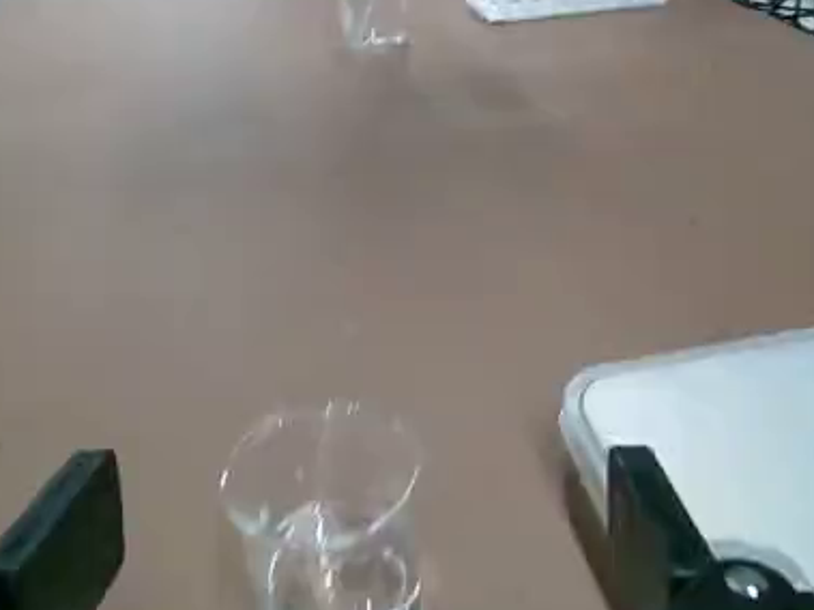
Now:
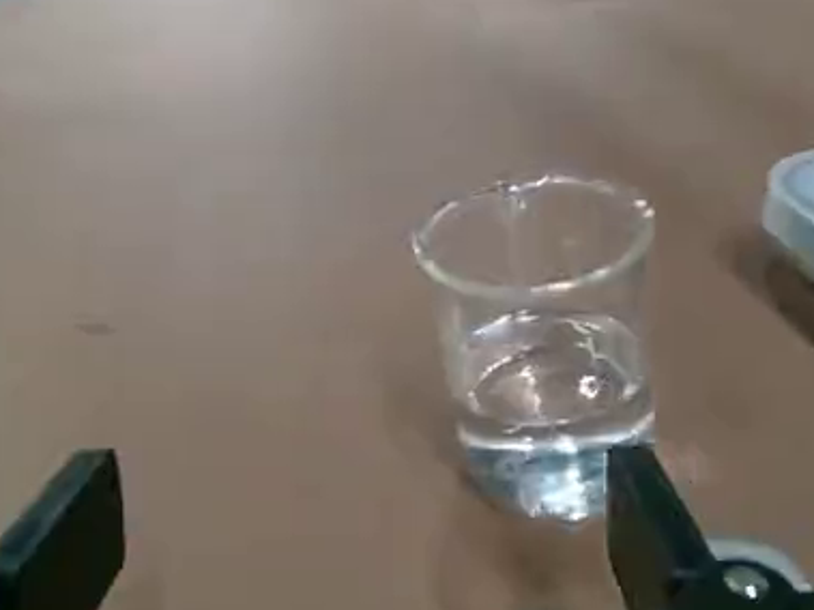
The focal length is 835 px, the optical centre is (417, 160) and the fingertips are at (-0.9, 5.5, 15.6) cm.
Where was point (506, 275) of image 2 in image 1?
[309, 493]
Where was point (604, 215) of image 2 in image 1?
[385, 462]
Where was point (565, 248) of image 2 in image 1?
[355, 486]
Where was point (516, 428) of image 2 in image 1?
out of view
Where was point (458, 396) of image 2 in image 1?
[261, 586]
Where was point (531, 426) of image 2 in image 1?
out of view
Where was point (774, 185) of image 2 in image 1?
[570, 400]
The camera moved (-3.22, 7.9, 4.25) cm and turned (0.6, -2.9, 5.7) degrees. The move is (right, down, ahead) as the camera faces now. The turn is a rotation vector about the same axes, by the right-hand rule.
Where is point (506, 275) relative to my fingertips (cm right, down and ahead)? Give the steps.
Match in image 1: (309, 493)
Lens distortion: small
Corrected for the turn = (309, 493) rotated by (-0.6, 2.9, -5.7) degrees = (385, 509)
Disparity in y = 509 − 275 = 234 px
Pixels from centre = 509 − 160 = 349 px
Depth = (focal length × move down − pixels from centre × move ahead) / disparity = (835 × 7.9 − 349 × 4.25) / 234 = (6596.5 − 1483.25) / 234 = 5113.25 / 234 = 21.9 cm
Right of the camera = (x − centre x) × depth / focal length = (506 − 417) × 21.9 / 835 = 2.3 cm
Down from the camera = (y − centre y) × depth / focal length = (275 − 160) × 21.9 / 835 = 3.0 cm
From the fingertips = (right, down, depth) − fingertips = (2.3, 3.0, 21.9) − (-0.9, 5.5, 15.6) = (3.2, -2.5, 6.3) cm
Is that point where the fingertips would close? no
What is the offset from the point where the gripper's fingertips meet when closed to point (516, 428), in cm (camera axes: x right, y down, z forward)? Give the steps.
Match in image 1: out of view, so can't triangulate
Depth by eye ≈ 20.1 cm
Right of the camera = (x − centre x) × depth / focal length = (516 − 417) × 20.1 / 835 = 2.4 cm
Down from the camera = (y − centre y) × depth / focal length = (428 − 160) × 20.1 / 835 = 6.5 cm
From the fingertips = (right, down, depth) − fingertips = (2.4, 6.5, 20.1) − (-0.9, 5.5, 15.6) = (3.3, 1.0, 4.5) cm
Is that point where the fingertips would close? no
